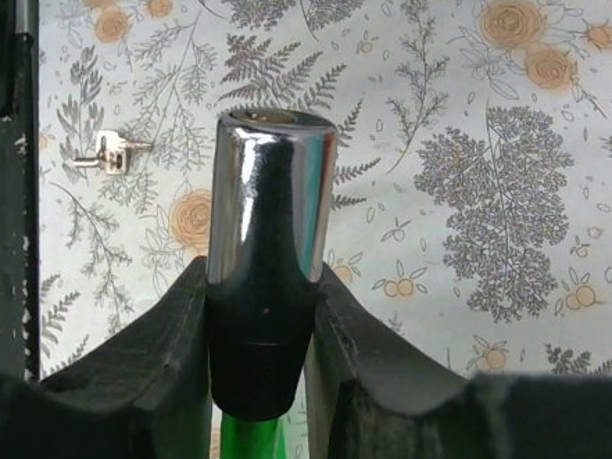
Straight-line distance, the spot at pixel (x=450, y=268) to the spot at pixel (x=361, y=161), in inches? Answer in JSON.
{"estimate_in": 3.3}
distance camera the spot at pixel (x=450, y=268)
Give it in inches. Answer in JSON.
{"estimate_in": 13.9}
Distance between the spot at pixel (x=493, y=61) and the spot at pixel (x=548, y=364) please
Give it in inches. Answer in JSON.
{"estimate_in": 7.3}
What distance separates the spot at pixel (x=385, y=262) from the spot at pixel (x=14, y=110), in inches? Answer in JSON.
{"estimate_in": 11.5}
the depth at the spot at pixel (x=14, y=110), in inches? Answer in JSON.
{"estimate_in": 16.8}
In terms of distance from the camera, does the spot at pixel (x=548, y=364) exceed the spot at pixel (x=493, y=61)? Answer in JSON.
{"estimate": false}
